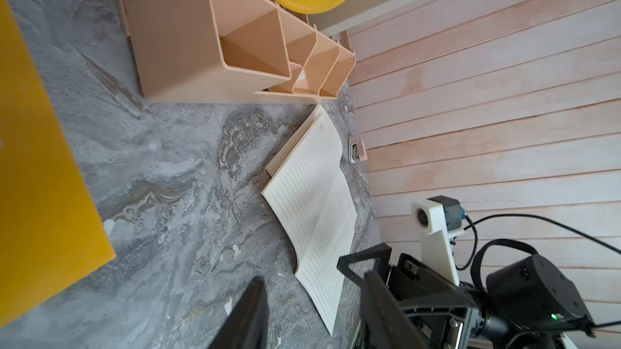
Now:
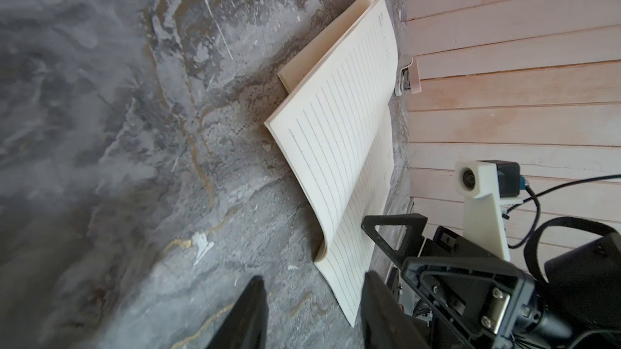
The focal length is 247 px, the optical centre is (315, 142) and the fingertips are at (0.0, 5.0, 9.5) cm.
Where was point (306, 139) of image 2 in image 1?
[282, 199]
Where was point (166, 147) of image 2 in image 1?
[223, 207]
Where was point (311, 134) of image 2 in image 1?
[283, 196]
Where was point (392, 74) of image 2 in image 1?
[336, 154]
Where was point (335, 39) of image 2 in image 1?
[295, 144]
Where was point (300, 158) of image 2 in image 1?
[280, 210]
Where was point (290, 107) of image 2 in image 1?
[272, 184]
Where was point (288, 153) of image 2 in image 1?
[273, 207]
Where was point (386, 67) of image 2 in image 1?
[330, 151]
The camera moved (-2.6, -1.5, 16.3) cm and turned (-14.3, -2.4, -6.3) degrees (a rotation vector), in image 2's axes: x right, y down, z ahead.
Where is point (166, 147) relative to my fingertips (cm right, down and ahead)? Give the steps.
Same point in image 1: (223, 207)
Lens distortion: small
Without the rotation = (223, 207) rotated by (14.3, 2.4, 6.3) degrees = (234, 134)
Disparity in x = 234 - 166 = 68 px
Pixels from centre = 234 - 315 = -81 px
Depth = (focal length * move right - pixels from centre * move ahead) / disparity = (247 * (-2.6) - (-81) * 16.3) / 68 = (-642.2 - (-1320.3)) / 68 = 678.1 / 68 = 10.0 cm
Right of the camera = (x - centre x) * depth / focal length = (166 - 315) * 10.0 / 247 = -6.0 cm
Down from the camera = (y - centre y) * depth / focal length = (147 - 142) * 10.0 / 247 = 0.2 cm
Offset = (right, down, depth) - fingertips = (-6.0, 0.2, 10.0) - (0.0, 5.0, 9.5) = (-6.0, -4.8, 0.5) cm
Would closing now pinch that exact spot? no
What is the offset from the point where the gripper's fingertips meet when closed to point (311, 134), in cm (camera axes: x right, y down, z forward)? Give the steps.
Same point in image 1: (283, 196)
Lens distortion: small
Without the rotation = (283, 196) rotated by (14.3, 2.4, 6.3) degrees = (292, 130)
Disparity in x = 292 - 311 = -19 px
Pixels from centre = 292 - 315 = -23 px
Depth = (focal length * move right - pixels from centre * move ahead) / disparity = (247 * (-2.6) - (-23) * 16.3) / (-19) = (-642.2 - (-374.9)) / (-19) = -267.3 / (-19) = 14.1 cm
Right of the camera = (x - centre x) * depth / focal length = (311 - 315) * 14.1 / 247 = -0.2 cm
Down from the camera = (y - centre y) * depth / focal length = (134 - 142) * 14.1 / 247 = -0.5 cm
Offset = (right, down, depth) - fingertips = (-0.2, -0.5, 14.1) - (0.0, 5.0, 9.5) = (-0.2, -5.5, 4.6) cm
Would closing now pinch that exact spot? no
